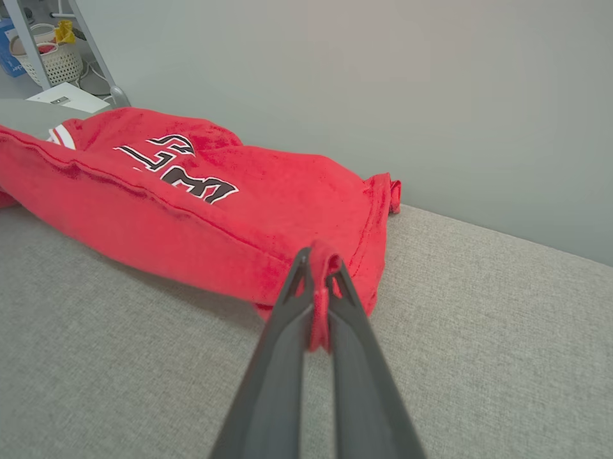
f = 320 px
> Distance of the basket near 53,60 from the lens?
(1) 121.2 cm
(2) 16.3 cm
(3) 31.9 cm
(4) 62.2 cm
(1) 121.2 cm
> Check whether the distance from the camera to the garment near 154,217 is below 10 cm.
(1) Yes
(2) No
(2) No
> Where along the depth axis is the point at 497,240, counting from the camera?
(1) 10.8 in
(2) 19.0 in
(1) 10.8 in
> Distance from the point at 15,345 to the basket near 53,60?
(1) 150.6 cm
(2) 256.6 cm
(1) 150.6 cm
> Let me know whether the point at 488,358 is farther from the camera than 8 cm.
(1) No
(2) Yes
(2) Yes
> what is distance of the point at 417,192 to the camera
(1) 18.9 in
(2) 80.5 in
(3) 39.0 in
(1) 18.9 in
